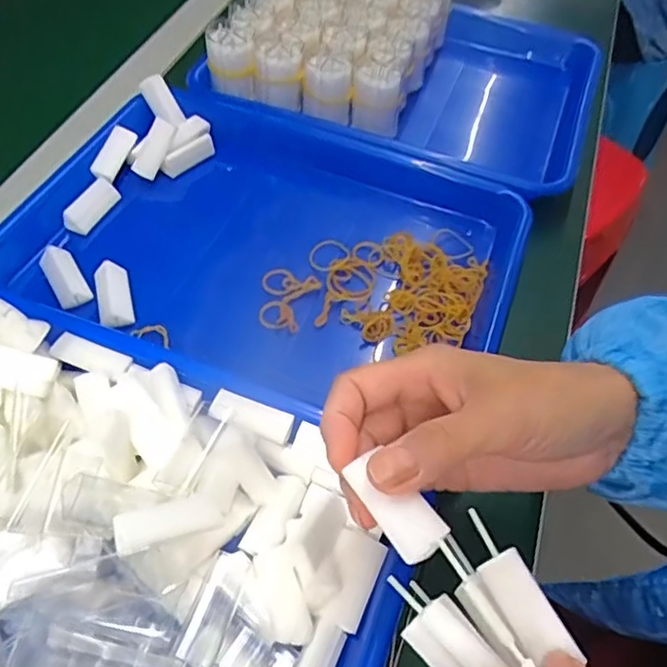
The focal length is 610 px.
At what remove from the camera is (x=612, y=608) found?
13.93 inches

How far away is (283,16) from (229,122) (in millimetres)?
106

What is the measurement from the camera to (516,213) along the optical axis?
46.5 cm

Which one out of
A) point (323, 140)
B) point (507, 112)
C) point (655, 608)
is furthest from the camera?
point (507, 112)

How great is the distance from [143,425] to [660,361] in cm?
24.9

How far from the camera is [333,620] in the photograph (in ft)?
0.945

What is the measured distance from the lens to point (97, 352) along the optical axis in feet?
1.151

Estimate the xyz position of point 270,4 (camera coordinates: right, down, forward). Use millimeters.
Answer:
(-53, -278, 524)

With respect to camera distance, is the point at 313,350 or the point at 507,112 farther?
the point at 507,112

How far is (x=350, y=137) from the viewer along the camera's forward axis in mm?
493

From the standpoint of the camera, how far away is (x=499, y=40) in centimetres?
62.2

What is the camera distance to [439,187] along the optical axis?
0.480 m

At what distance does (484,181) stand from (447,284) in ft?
0.337

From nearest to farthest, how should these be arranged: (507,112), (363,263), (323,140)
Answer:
(363,263) < (323,140) < (507,112)

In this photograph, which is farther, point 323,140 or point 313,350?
point 323,140

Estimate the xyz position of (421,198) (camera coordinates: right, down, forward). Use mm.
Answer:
(70, -106, 486)

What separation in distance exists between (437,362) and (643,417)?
0.303ft

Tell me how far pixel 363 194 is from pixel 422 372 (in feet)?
0.850

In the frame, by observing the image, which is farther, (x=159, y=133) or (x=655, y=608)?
(x=159, y=133)

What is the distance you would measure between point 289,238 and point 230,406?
17.8 centimetres

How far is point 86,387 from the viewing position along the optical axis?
331 mm

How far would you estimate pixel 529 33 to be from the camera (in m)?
0.613

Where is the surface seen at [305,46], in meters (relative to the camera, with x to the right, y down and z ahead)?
(-0.023, -0.230, 0.496)
